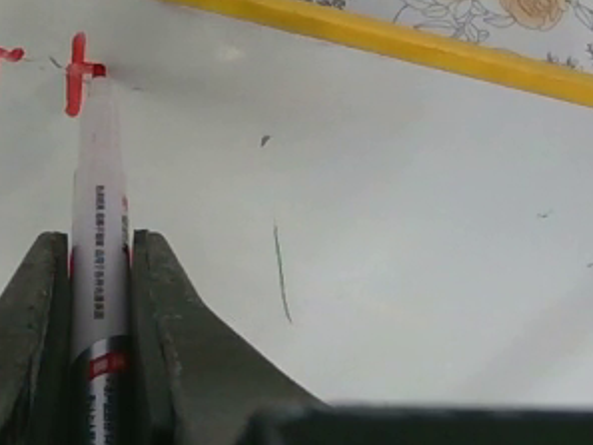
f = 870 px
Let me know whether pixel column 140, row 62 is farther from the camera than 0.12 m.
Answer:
yes
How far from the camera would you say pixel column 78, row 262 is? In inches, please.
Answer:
Approximately 5.0 in.
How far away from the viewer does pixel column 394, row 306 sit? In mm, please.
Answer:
Close to 230 mm.
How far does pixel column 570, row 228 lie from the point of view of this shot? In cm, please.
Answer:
Roughly 21.7 cm.
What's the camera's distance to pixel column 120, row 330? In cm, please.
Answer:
Maybe 11.3 cm.
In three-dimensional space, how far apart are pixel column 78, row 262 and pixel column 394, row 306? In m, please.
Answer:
Approximately 0.118 m.
